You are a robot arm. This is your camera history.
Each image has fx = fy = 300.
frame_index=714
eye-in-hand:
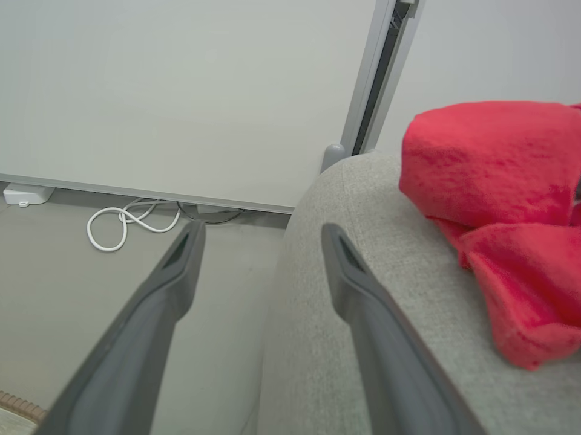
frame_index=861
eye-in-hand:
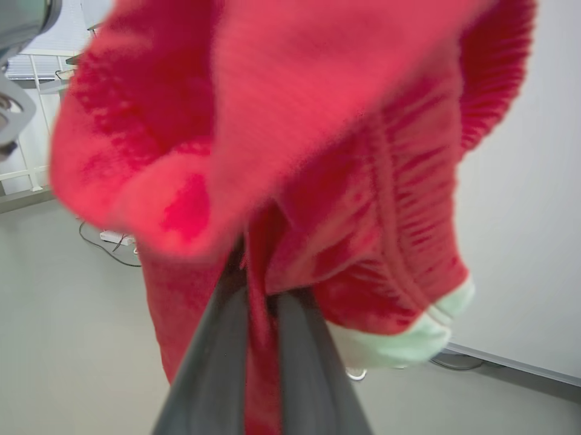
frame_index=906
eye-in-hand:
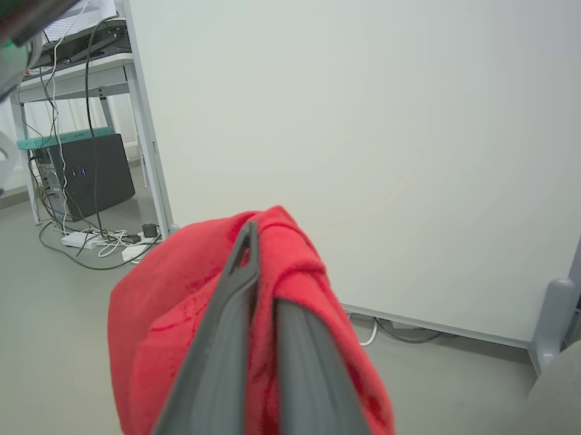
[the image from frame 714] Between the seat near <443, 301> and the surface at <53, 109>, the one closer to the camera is the seat near <443, 301>.
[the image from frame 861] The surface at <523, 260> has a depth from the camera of 56.8 centimetres.
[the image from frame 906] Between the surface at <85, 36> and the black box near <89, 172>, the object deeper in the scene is the black box near <89, 172>.
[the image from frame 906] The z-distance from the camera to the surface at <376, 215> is 66.9 centimetres.
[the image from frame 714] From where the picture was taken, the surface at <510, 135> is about 14.2 centimetres away.
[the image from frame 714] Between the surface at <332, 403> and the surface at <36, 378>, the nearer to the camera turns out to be the surface at <332, 403>.
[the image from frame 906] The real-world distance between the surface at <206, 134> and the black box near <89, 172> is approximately 145.9 centimetres.
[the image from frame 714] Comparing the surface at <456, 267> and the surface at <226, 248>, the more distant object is the surface at <226, 248>.
